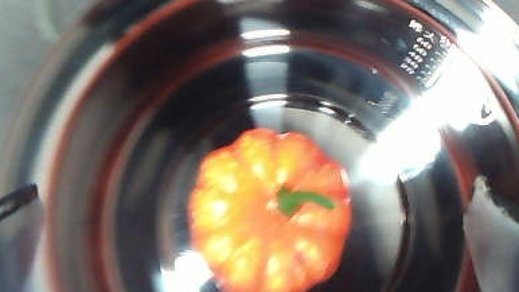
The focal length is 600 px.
**Question:** How far would my fingertips travel in a straight line to get to the orange pumpkin at x=268, y=199?
A) 13.3 cm B) 4.4 cm C) 7.6 cm
**Answer:** A) 13.3 cm

